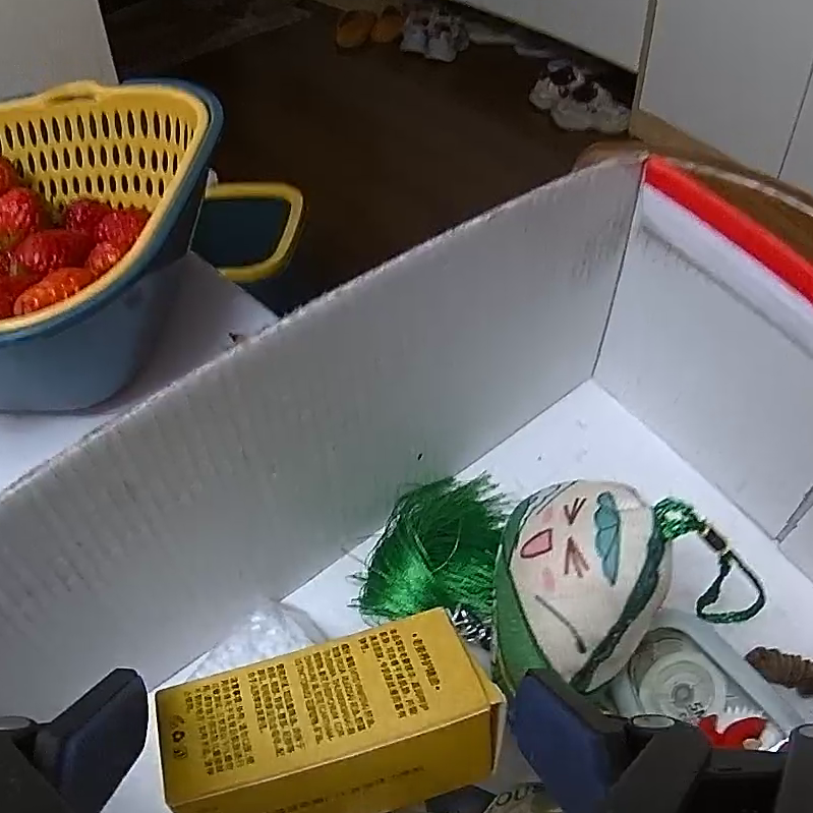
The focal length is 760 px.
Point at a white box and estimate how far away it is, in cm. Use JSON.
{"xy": [496, 347], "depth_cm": 22.9}
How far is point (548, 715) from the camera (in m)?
0.12
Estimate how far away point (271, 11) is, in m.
2.18
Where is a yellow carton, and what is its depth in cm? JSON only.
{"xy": [276, 752], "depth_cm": 14.7}
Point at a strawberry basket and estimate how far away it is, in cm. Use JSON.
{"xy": [128, 146], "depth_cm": 32.5}
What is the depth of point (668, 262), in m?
0.22
